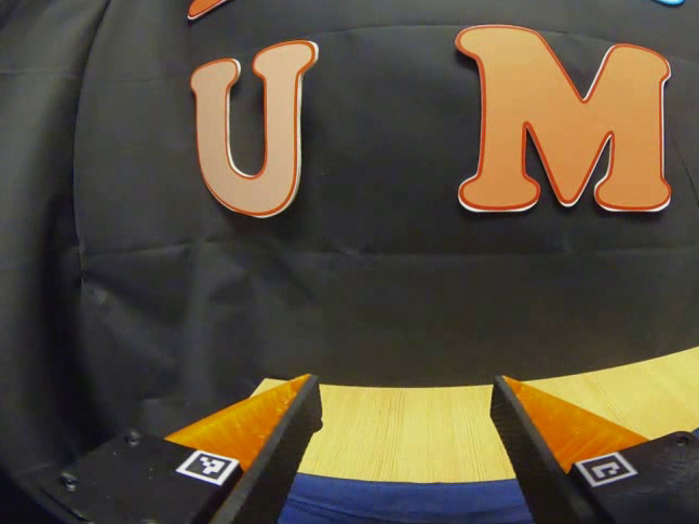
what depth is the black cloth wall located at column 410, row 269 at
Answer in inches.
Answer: 23.0
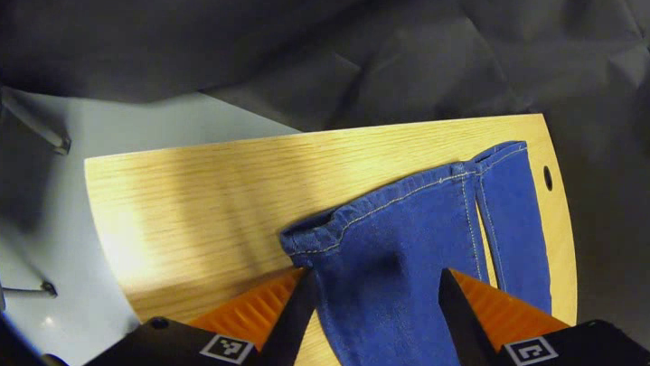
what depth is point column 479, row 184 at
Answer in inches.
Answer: 11.3
